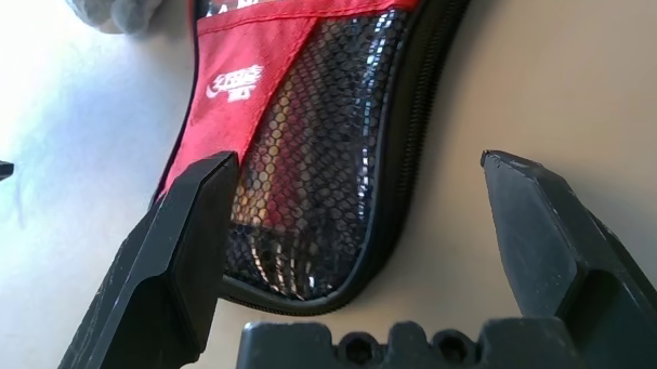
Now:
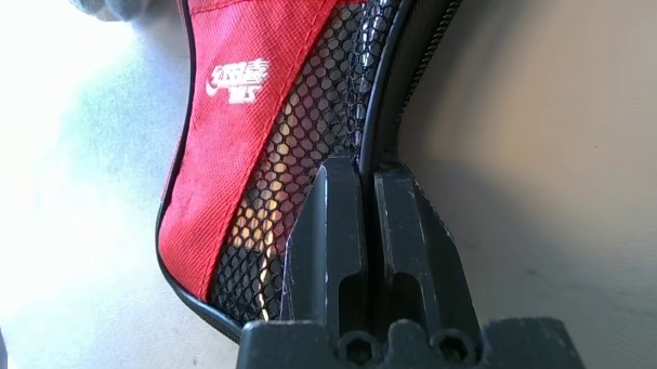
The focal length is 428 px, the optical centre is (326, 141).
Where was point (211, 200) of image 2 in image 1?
hidden
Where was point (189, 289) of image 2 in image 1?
hidden
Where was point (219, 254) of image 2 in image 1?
hidden
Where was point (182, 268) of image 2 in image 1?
hidden
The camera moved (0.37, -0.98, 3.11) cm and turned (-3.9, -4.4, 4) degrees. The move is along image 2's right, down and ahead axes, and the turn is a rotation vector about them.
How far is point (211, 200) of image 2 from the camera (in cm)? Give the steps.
Same point in image 1: hidden, so can't triangulate
Depth by eye: about 14.8 cm
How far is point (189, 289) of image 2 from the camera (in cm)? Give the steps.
Same point in image 1: hidden, so can't triangulate
Depth by eye: about 14.6 cm
